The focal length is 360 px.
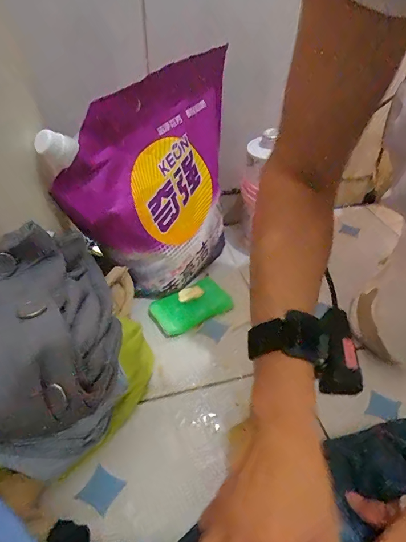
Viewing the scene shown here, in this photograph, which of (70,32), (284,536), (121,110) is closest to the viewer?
(284,536)

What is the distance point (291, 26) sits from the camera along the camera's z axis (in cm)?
50.1

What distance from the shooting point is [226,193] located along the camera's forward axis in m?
0.60

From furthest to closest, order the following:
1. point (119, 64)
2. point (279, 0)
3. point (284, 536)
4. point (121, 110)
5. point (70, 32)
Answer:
point (279, 0) → point (119, 64) → point (121, 110) → point (70, 32) → point (284, 536)

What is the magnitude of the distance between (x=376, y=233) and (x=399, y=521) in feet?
1.70

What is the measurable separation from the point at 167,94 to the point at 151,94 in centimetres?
2.7

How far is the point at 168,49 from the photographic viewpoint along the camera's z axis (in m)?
0.47

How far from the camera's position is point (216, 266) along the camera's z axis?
54.8 centimetres

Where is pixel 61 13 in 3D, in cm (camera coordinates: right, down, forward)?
(-9.5, -17.2, 24.3)

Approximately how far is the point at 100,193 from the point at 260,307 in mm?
204

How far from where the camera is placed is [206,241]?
506mm

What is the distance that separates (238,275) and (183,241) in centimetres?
9.8

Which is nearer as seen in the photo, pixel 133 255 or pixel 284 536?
pixel 284 536

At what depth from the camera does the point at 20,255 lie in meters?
0.34

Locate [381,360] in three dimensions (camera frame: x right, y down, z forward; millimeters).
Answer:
(209, 105, 426)

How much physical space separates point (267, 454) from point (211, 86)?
400 millimetres

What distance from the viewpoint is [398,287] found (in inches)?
17.27

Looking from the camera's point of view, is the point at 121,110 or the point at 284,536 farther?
the point at 121,110

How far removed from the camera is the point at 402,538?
256mm

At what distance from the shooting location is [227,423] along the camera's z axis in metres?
0.39

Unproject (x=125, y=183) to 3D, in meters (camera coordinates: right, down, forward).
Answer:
(-0.087, -0.097, 0.403)

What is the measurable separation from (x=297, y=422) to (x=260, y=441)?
31 mm

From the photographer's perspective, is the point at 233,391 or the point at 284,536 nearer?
the point at 284,536
